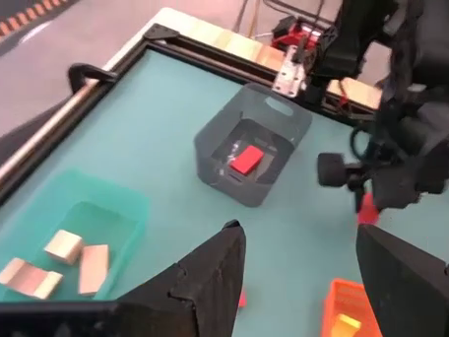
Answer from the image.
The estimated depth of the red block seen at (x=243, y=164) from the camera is 0.551 m.
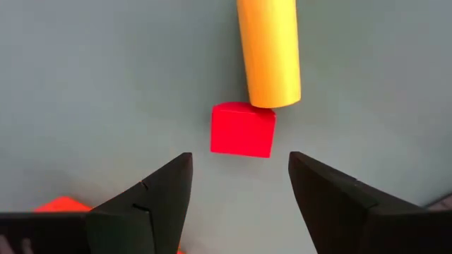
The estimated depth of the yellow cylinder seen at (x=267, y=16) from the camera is 0.111 m.
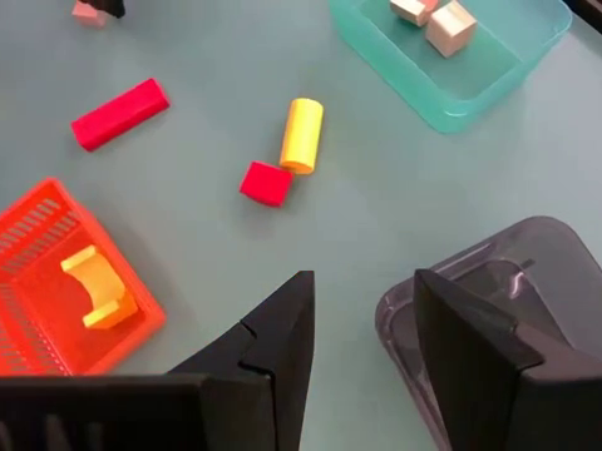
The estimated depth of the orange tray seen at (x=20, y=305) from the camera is 0.348 m.
